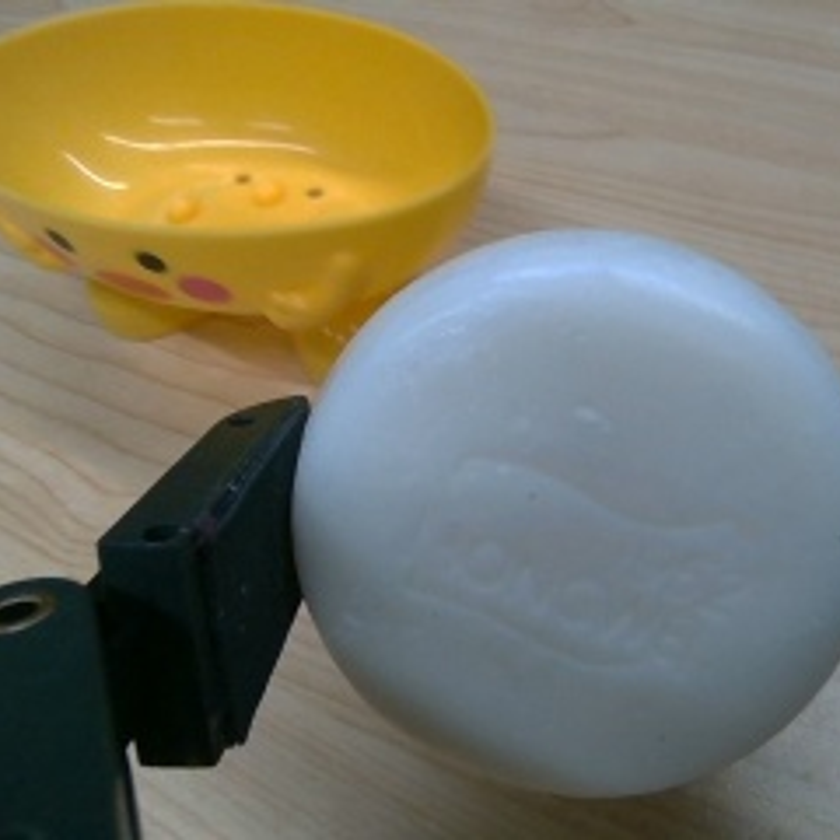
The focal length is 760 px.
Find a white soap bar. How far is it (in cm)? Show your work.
Position in the image: (586, 484)
Edge pixels: (586, 232), (586, 792)
Apparent size = 792 - 232 = 560 px
Physical size ≈ 6.0 cm
Distance from the camera = focal length × physical size / apparent size = 760 × 6.0 / 560 = 8.1 cm
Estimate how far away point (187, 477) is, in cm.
7.5
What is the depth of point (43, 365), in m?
0.191
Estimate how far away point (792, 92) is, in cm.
24.0
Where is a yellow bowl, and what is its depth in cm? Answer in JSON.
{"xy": [218, 155], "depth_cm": 19.0}
